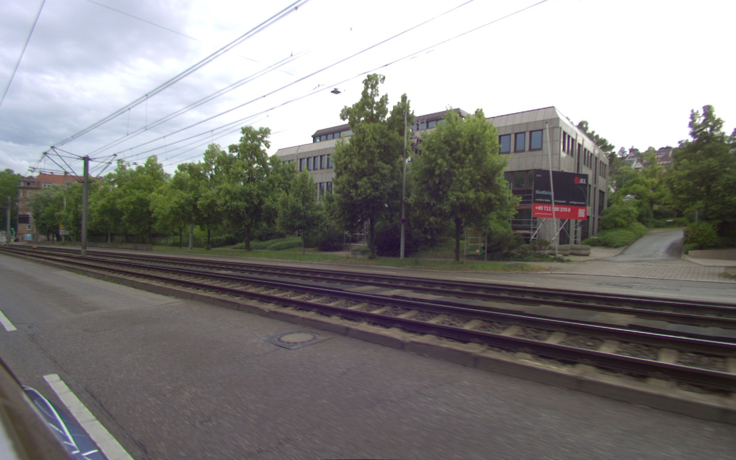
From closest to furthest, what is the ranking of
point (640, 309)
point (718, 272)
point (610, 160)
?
point (640, 309) → point (718, 272) → point (610, 160)

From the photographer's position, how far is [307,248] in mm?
38744

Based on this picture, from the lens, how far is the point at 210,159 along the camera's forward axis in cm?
4228

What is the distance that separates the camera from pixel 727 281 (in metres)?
14.8

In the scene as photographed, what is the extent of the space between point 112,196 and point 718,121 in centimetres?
7056

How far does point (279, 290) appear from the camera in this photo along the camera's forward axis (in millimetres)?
10533

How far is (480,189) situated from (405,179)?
18.6ft

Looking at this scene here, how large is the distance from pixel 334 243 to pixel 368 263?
12.4 meters

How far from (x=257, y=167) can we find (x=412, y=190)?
1851cm

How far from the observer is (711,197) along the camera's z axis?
2805 cm

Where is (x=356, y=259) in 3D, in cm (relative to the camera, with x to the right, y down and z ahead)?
(-41, 213, 2685)

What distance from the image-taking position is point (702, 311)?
733cm

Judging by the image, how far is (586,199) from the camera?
25.9 meters

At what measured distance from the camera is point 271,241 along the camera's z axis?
46.5m

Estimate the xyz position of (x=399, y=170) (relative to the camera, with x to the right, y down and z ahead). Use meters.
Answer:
(2.58, -3.92, 26.34)

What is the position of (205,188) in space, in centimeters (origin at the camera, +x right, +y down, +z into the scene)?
(-1668, -423, 4077)

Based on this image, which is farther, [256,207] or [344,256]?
[256,207]

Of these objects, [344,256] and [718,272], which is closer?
[718,272]

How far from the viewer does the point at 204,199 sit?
3983 centimetres

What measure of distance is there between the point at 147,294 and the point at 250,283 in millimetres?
2756

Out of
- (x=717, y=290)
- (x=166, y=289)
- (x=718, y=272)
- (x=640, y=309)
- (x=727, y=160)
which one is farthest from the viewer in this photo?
(x=727, y=160)

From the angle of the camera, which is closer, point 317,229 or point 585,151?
point 317,229

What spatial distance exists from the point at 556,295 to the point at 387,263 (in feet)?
48.2
